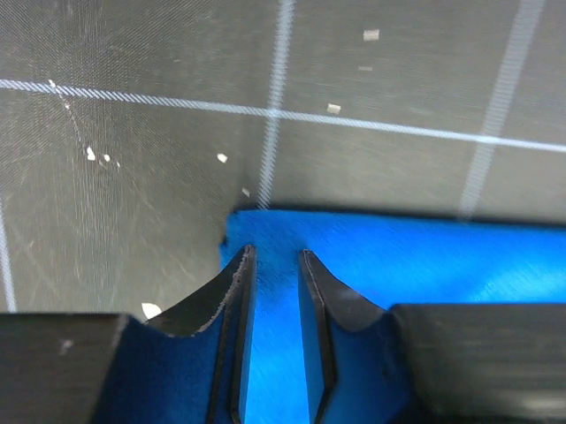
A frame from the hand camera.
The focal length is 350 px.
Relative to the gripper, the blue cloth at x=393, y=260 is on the right.
